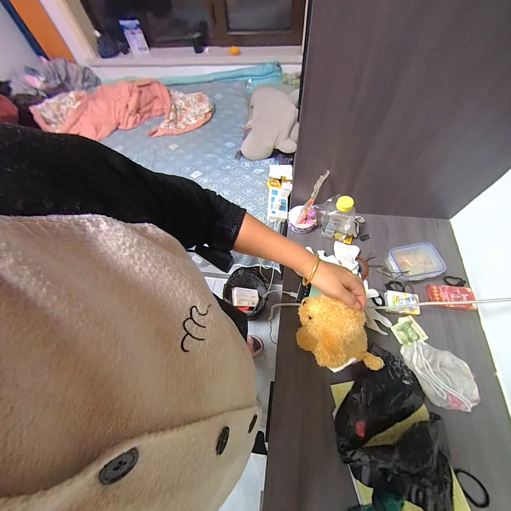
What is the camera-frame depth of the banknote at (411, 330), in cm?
55.1
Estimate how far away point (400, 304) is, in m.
0.56
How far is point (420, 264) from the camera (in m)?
0.59
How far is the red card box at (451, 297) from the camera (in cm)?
57.6
